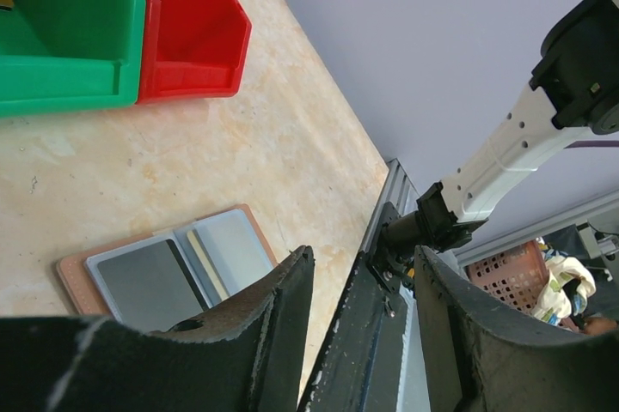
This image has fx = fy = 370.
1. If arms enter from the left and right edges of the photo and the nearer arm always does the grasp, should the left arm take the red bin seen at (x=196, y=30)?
yes
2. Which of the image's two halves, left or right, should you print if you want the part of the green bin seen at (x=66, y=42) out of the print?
right
